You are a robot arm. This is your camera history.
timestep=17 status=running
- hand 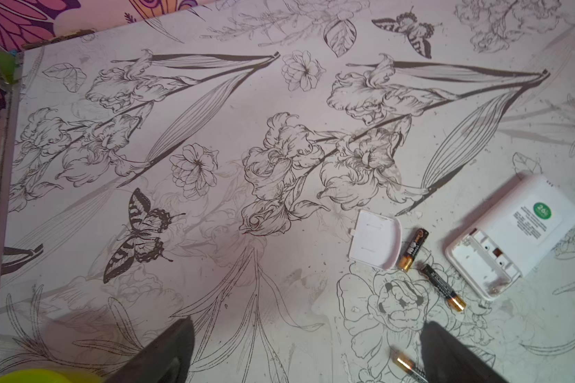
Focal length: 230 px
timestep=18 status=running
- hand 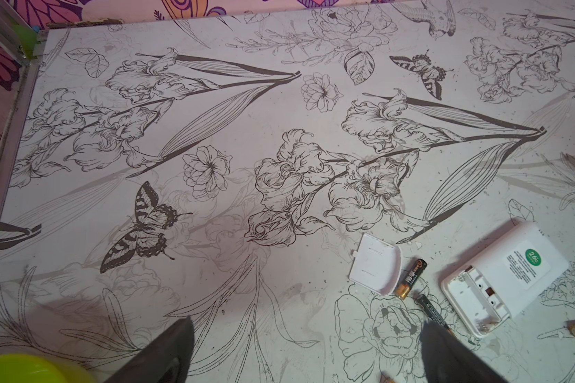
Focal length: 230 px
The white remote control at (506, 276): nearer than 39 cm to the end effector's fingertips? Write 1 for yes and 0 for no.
1
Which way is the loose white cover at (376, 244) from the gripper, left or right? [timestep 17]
right
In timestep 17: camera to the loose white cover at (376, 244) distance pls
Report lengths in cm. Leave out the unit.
22.7
